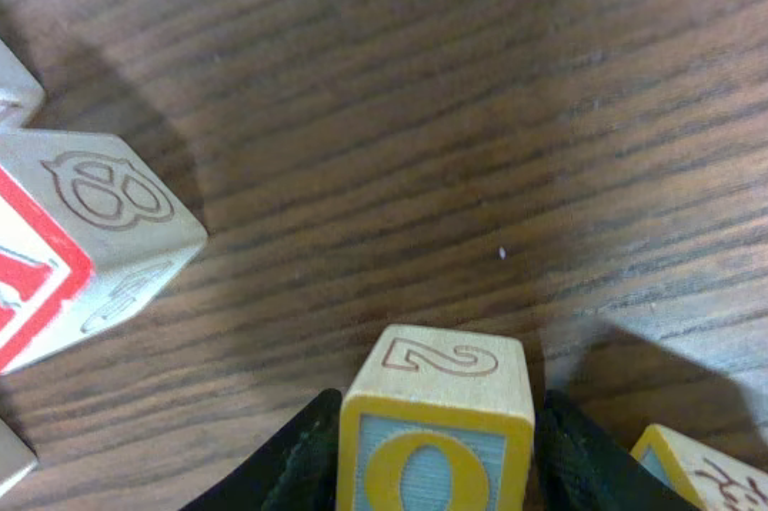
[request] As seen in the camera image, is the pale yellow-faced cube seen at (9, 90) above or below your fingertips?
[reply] above
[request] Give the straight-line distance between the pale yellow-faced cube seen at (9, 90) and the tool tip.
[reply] 0.105 m
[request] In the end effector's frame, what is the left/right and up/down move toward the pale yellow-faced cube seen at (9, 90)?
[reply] 0.082 m left, 0.061 m up
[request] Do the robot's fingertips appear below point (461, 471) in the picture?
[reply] no
